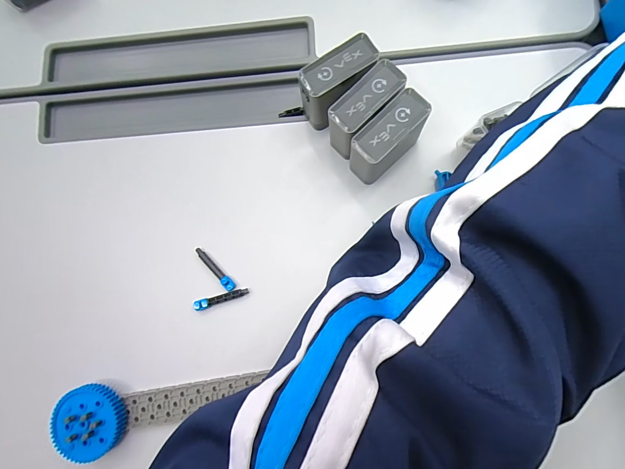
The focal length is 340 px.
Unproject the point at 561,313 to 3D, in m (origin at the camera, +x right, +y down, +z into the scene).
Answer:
(0.084, 0.026, 0.113)

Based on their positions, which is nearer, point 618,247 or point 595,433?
point 618,247

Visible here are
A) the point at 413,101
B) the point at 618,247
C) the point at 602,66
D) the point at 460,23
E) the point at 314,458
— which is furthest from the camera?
the point at 460,23

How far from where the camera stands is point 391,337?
0.095 metres

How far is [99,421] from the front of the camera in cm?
24.0

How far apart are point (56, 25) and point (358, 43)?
0.950 ft

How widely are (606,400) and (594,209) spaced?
0.690 feet

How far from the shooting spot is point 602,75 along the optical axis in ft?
0.495

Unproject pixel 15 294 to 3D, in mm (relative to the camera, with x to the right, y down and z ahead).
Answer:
(-260, 53, 293)

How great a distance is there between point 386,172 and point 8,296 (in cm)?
33.1

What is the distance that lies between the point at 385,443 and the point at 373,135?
0.595 feet

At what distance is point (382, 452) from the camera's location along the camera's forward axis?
0.079 metres

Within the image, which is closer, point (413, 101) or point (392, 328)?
point (392, 328)

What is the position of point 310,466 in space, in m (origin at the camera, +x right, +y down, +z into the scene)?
(0.000, 0.052, 0.076)

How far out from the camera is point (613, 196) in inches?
4.23

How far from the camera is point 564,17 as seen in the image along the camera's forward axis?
0.871 ft

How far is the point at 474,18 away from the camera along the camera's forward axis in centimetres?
27.1

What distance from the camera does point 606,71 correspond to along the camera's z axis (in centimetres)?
15.0

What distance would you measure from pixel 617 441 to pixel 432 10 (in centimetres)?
34.8

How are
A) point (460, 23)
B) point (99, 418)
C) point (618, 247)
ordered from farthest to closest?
point (460, 23) → point (99, 418) → point (618, 247)

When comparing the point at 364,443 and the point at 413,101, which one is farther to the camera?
the point at 413,101

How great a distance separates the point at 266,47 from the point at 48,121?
20.5 cm

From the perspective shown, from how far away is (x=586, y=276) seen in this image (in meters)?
0.106
